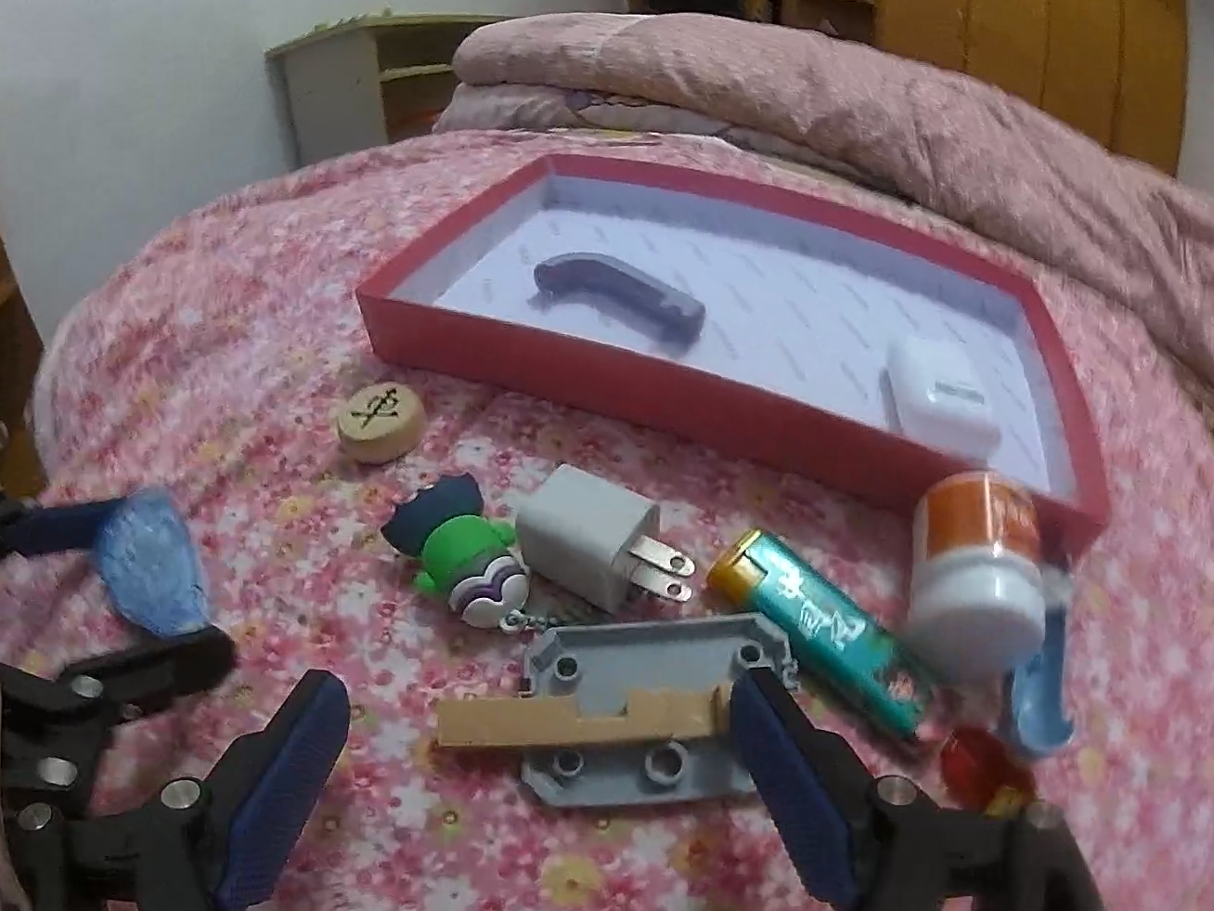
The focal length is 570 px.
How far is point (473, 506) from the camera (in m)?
0.158
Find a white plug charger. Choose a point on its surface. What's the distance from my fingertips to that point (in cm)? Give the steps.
Where the fingertips would meet: pixel (547, 679), depth ~ 12.9 cm
White plug charger: pixel (585, 532), depth ~ 13.6 cm
Ahead = object depth - fingertip depth = 13.6 - 12.9 = 0.7 cm
Right of the fingertips ~ 0.9 cm
Down from the fingertips ~ -3.4 cm
Distance = sqrt(ahead**2 + right**2 + down**2) = sqrt(0.7**2 + 0.9**2 + (-3.4)**2) = 3.6 cm
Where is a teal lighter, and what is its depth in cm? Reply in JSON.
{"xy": [837, 642], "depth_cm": 12.7}
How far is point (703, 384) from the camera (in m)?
0.157
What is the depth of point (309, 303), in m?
0.264
